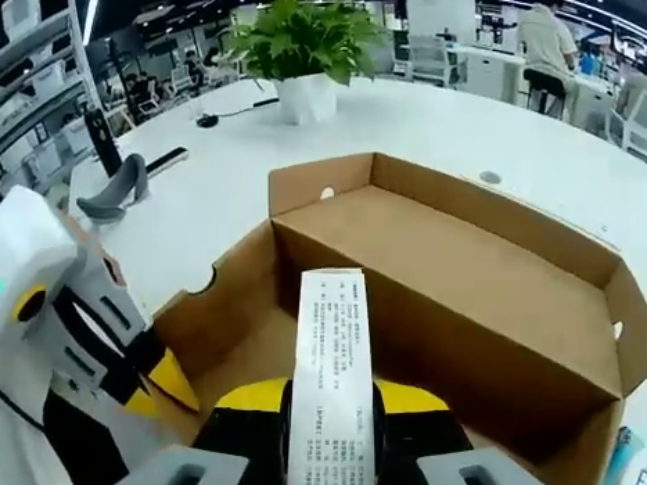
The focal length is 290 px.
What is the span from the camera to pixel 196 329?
0.167 m

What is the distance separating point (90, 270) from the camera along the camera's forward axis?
105 millimetres

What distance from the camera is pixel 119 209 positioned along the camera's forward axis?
12.29 inches

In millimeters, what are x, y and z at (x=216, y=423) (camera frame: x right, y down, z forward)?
(-31, 52, 69)

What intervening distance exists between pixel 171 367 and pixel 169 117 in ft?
1.750

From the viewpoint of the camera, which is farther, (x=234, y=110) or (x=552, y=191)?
(x=234, y=110)

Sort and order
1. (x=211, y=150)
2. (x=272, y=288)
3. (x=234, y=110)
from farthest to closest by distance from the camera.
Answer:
(x=234, y=110) > (x=211, y=150) > (x=272, y=288)

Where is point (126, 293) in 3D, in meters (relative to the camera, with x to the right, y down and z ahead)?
(-0.096, 0.024, 0.119)

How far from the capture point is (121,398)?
11.3cm

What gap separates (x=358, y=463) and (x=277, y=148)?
0.344 metres

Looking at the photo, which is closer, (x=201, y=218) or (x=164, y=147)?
(x=201, y=218)

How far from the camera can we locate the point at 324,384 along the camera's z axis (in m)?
0.087

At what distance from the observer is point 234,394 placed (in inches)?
3.41

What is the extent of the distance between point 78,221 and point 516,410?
52.8 cm

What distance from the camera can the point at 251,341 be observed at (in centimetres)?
19.7

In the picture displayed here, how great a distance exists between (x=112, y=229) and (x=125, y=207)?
38 millimetres

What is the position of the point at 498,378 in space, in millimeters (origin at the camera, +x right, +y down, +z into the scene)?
(91, 69, 120)

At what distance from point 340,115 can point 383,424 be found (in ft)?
1.315

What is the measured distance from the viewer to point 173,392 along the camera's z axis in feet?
0.463

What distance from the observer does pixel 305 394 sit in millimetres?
85

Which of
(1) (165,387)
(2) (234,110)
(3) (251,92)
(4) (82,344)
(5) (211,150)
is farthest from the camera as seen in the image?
(3) (251,92)

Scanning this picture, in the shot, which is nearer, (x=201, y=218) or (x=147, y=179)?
(x=201, y=218)

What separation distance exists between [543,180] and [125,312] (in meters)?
0.420
